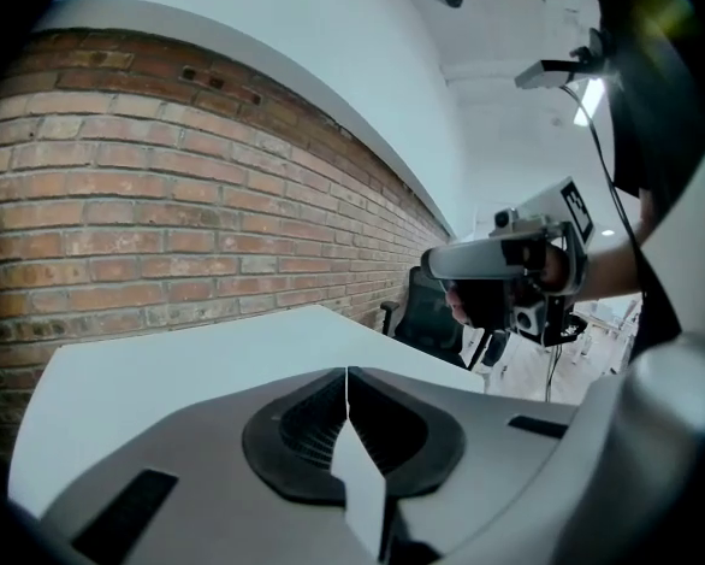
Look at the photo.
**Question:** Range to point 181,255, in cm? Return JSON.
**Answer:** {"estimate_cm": 31.2}

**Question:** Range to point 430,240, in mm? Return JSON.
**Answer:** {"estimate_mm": 1778}

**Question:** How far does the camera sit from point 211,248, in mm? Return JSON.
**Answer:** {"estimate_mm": 364}

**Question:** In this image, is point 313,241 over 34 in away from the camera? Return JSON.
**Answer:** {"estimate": false}

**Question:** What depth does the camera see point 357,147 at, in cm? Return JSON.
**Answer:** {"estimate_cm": 65.7}

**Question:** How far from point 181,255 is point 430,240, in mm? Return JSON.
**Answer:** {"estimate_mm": 1923}

